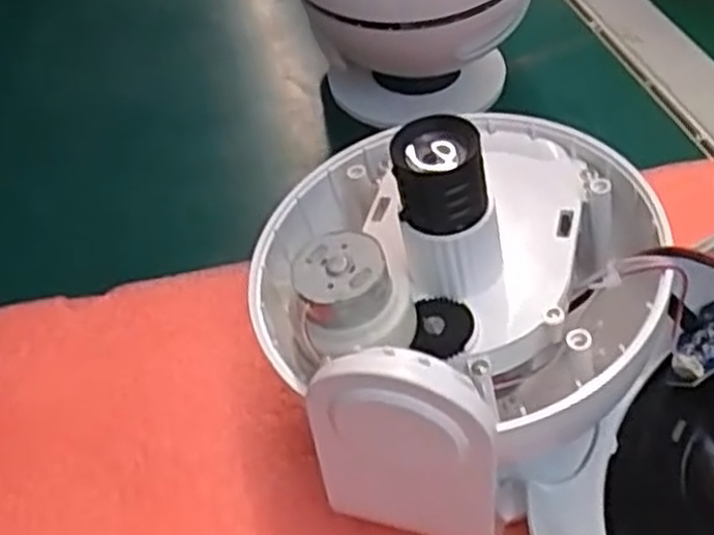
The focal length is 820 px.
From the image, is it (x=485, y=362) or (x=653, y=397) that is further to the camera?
(x=653, y=397)

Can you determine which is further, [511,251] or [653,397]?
[653,397]

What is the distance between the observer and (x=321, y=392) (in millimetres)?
201

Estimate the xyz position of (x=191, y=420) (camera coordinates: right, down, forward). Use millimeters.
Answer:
(-56, 51, 295)

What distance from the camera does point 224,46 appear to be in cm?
46.1

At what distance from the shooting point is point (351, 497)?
0.764 ft

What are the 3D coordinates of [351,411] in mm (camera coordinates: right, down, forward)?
(-1, 33, 200)

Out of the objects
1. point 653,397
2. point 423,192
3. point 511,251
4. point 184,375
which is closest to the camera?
point 423,192

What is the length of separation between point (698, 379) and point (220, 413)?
0.157m

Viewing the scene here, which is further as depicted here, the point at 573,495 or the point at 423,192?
the point at 573,495

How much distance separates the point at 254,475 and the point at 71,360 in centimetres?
8.6

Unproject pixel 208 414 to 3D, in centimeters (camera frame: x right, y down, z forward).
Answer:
(-5.1, 4.9, 29.6)

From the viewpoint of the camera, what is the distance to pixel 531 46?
436 mm

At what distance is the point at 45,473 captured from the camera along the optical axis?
0.933ft

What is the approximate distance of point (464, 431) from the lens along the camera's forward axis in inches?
7.58

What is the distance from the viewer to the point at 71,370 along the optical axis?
313mm

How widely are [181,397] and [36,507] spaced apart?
0.179 feet

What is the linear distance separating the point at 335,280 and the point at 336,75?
25.5 centimetres

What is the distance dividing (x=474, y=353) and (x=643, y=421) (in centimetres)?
8.0

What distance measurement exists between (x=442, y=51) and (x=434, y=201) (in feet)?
0.583

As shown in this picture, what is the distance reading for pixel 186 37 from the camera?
1.565 ft

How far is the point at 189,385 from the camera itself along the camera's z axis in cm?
30.5

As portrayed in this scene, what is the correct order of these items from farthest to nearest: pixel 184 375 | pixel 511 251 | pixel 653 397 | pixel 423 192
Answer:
pixel 184 375 > pixel 653 397 > pixel 511 251 > pixel 423 192
